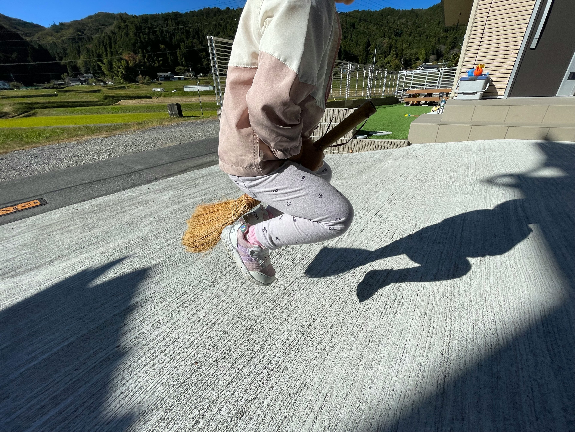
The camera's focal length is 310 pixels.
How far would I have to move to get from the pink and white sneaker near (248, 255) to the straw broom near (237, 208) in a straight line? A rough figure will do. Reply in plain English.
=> approx 0.12 m
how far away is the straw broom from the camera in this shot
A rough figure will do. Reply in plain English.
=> The depth is 0.74 m.
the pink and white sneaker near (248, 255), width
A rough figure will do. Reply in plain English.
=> Maybe 0.07 m.
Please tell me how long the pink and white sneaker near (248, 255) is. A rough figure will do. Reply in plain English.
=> Looks like 0.16 m.
